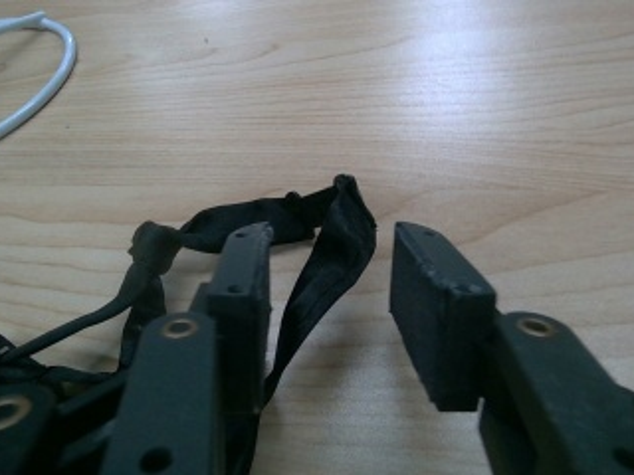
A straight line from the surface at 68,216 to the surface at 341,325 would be 120 mm long.
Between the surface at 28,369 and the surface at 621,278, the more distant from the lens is the surface at 621,278.
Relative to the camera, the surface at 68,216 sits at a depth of 169 mm.
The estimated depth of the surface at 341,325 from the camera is 129 mm.
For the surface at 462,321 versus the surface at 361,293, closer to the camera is the surface at 462,321.
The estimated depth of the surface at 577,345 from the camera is 67 mm.
